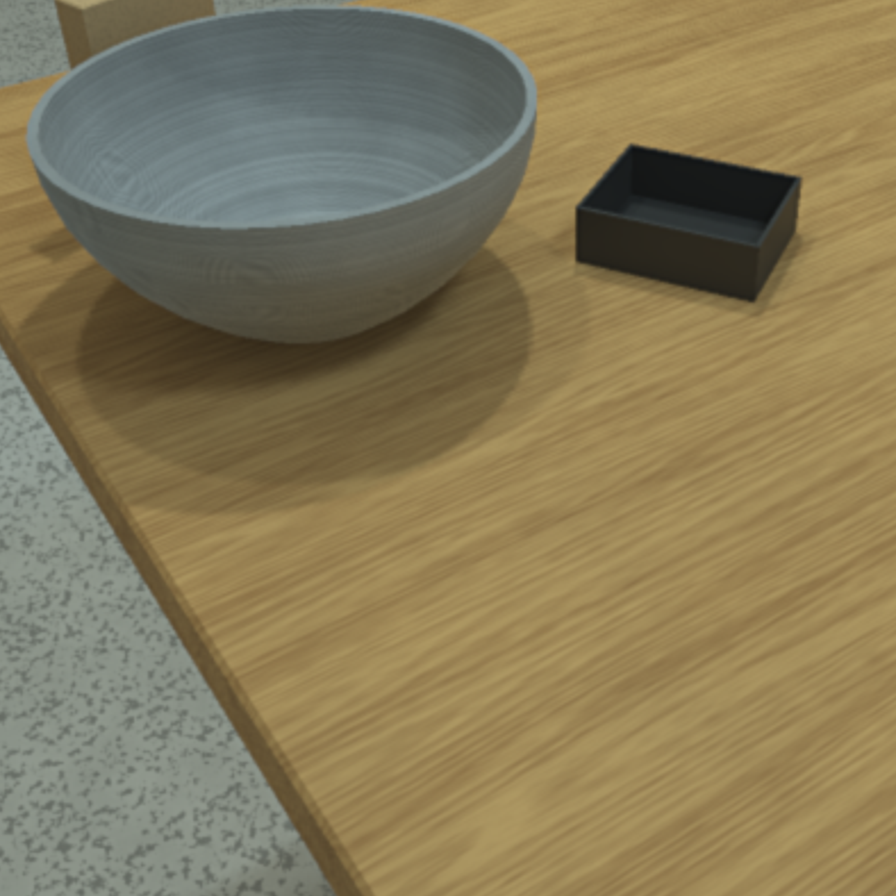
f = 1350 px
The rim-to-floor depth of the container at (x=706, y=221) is 0.9 in.
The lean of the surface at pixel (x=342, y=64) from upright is 19°.
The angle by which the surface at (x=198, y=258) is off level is 80°.
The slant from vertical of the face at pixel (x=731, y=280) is 0°.
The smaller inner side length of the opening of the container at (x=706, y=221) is 2.2 in.
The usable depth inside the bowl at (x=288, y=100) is 2.8 in.
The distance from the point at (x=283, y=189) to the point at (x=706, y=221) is 7.0 in.
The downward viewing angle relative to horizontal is 40°.
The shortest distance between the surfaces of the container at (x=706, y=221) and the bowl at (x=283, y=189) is 1.2 in.
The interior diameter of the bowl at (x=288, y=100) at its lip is 6.7 in.
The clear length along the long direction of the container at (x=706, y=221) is 2.8 in.
